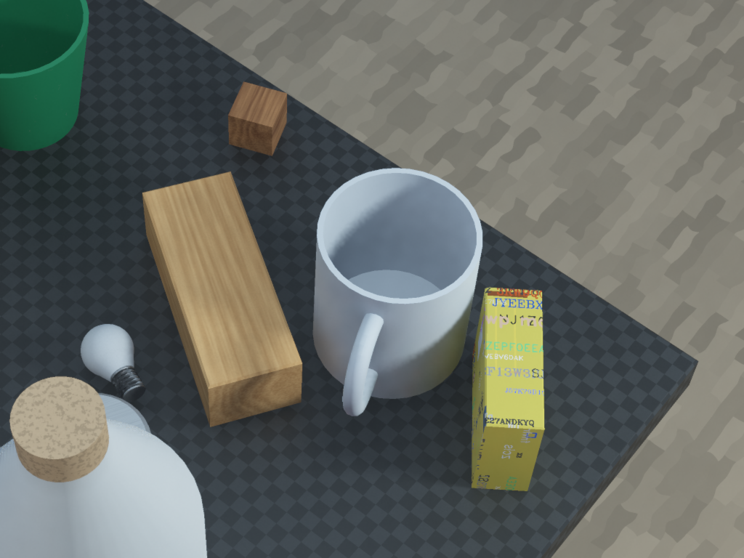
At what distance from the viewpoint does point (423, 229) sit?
3.020 ft

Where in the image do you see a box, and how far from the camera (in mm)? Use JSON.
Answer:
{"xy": [507, 389], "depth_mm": 846}

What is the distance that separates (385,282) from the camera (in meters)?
0.95

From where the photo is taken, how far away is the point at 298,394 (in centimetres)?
90.4

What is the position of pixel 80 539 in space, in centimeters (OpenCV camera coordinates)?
(-9.6, 8.6, 56.9)

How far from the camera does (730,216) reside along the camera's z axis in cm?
195.3

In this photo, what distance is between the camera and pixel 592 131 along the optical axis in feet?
6.60

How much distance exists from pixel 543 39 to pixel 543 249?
310mm

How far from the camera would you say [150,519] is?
58.5cm

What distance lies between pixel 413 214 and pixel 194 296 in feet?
0.40

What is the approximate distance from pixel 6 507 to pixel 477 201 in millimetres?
1404

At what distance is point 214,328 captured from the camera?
2.908 ft

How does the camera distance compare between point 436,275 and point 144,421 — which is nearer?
point 144,421

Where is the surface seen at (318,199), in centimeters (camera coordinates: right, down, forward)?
(-3.1, -4.5, 98.7)

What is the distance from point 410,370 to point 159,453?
299 mm

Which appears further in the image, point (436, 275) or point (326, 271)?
point (436, 275)

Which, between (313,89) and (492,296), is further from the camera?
(313,89)

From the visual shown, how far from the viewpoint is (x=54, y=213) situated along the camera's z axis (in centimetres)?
97.3
